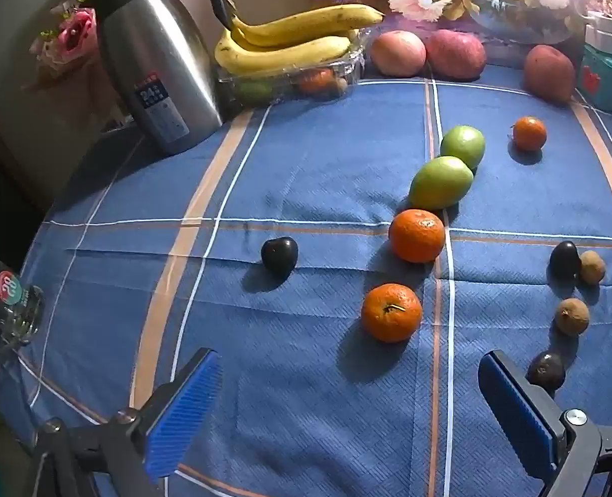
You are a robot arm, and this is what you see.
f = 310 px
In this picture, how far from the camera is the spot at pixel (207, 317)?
About 22.7 cm from the camera.
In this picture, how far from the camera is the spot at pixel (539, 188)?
About 21.1 cm from the camera.
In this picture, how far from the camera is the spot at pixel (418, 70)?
About 32.4 cm from the camera.
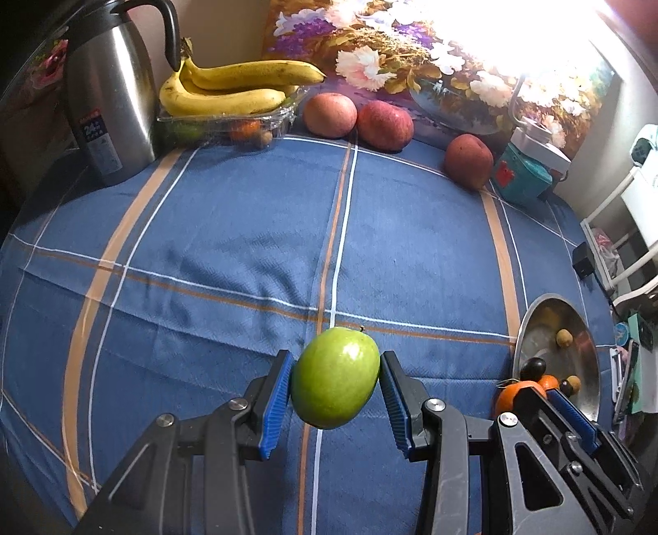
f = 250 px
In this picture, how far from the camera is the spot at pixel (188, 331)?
About 16.9 cm from the camera.
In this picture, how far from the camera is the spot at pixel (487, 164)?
About 26.4 cm from the camera.
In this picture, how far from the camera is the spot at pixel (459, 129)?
About 30.8 cm from the camera.
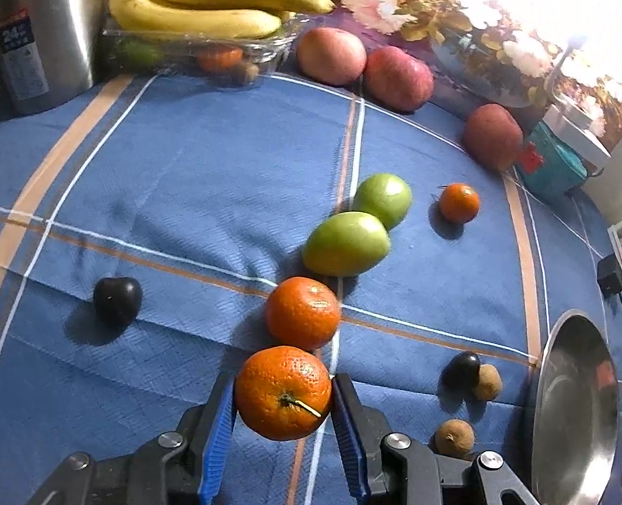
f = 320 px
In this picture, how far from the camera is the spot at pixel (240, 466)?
About 13.1 cm from the camera.
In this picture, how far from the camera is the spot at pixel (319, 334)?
About 15.2 cm from the camera.
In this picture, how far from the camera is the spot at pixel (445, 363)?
About 19.4 cm from the camera.
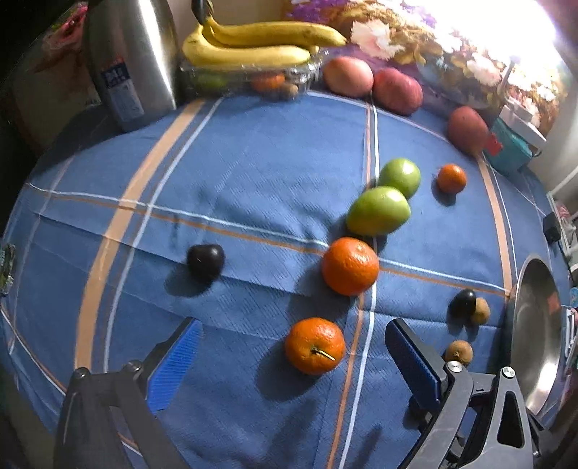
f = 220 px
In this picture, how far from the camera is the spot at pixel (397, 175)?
About 16.3 cm from the camera.
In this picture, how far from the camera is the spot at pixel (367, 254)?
About 13.7 cm from the camera.
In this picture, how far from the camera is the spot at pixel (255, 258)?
About 15.9 cm from the camera.
